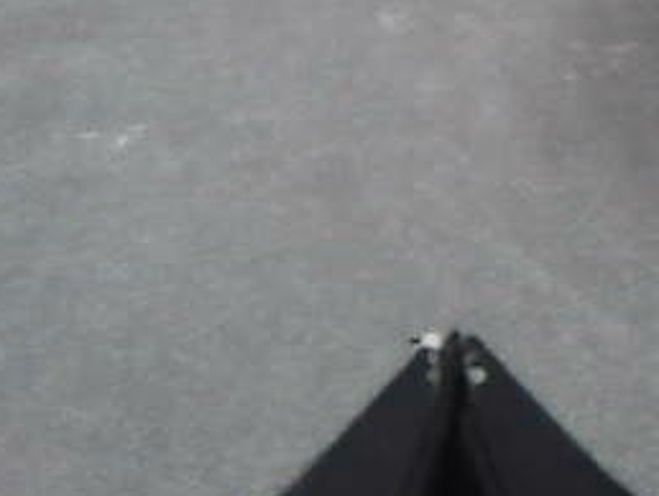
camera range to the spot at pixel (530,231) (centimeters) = 34.7
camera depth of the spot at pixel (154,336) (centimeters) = 33.3
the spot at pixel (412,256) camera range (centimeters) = 34.5
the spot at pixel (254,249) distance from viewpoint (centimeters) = 35.8
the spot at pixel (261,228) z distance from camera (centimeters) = 36.5
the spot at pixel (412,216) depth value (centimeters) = 36.0
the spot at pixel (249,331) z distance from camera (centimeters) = 32.9
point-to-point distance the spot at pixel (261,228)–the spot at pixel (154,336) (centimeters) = 5.2
